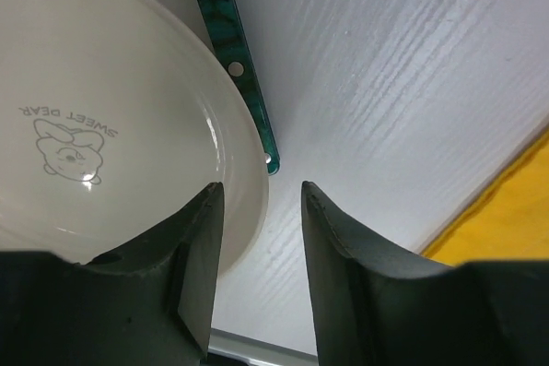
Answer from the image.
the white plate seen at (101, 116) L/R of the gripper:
Left
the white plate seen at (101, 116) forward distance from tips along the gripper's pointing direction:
3.5 centimeters
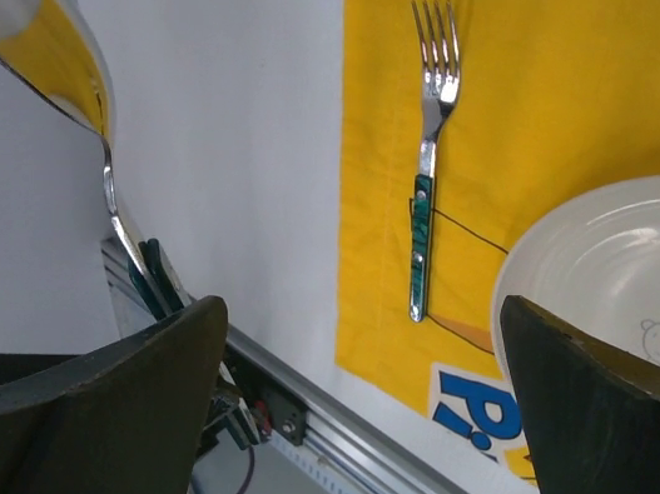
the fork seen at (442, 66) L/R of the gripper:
Right
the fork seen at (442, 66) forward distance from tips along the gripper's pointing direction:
16.7 centimeters
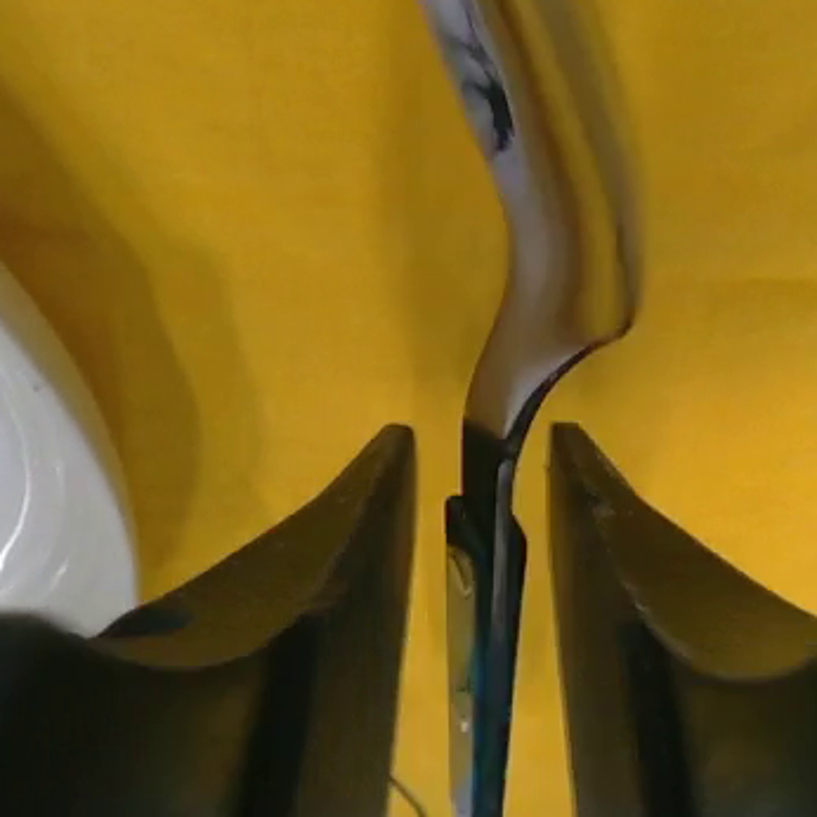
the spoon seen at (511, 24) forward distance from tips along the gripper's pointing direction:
1.7 centimeters
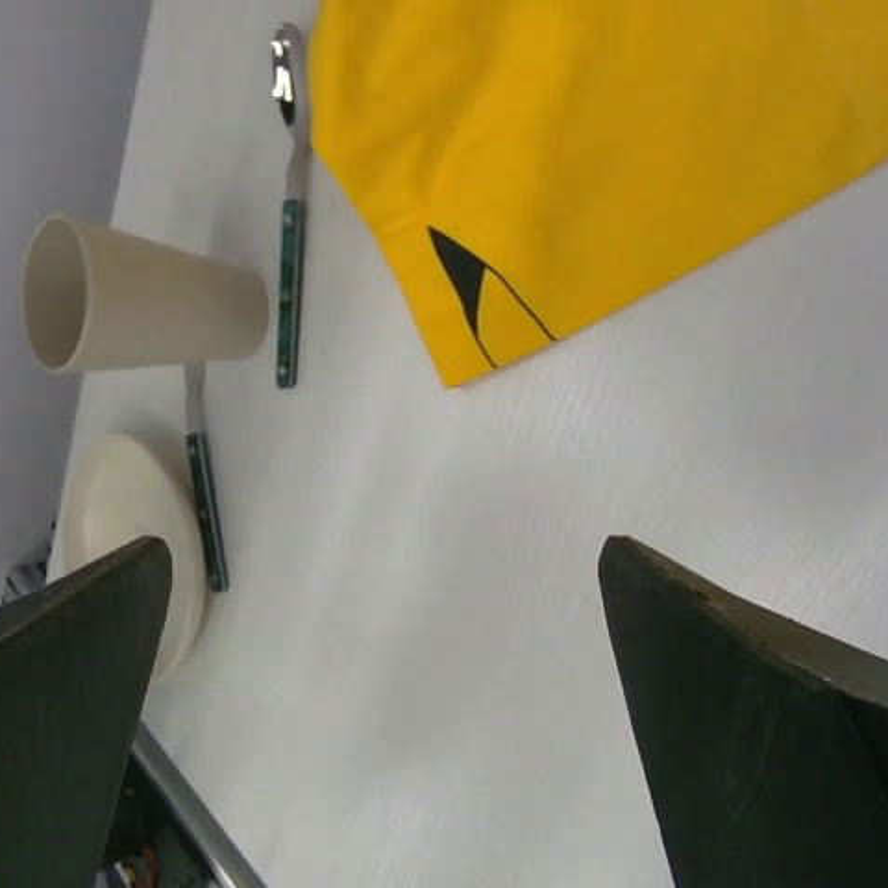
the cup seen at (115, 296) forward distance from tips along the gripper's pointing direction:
22.6 centimeters
